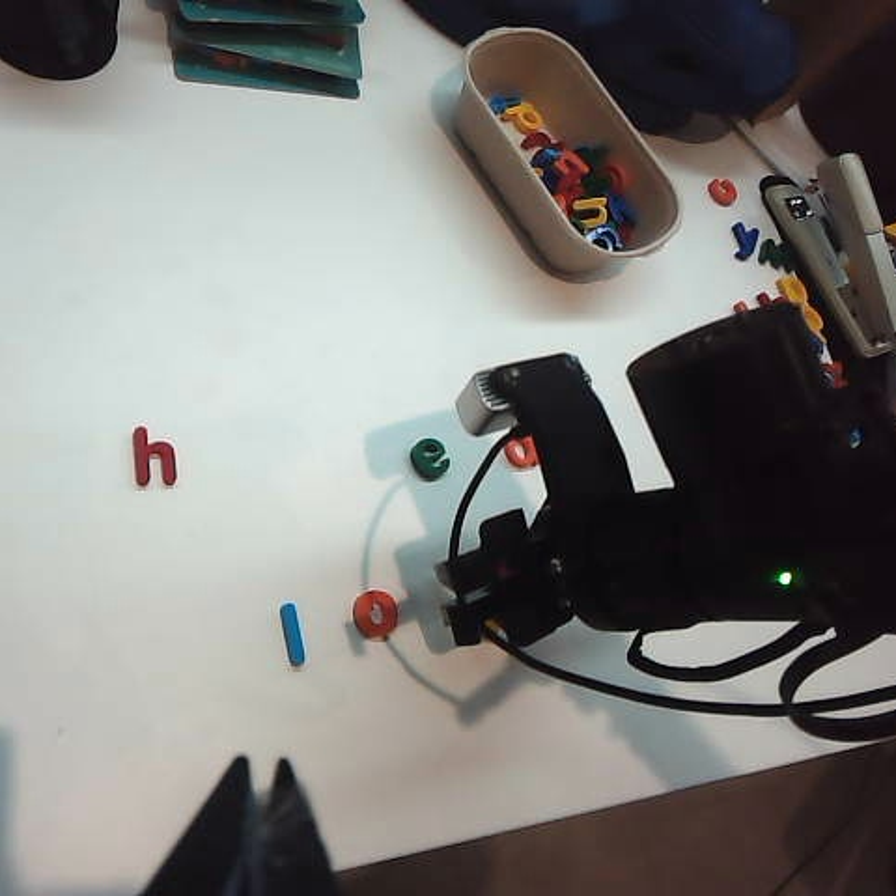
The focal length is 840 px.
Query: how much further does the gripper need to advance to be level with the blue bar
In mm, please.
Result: 267
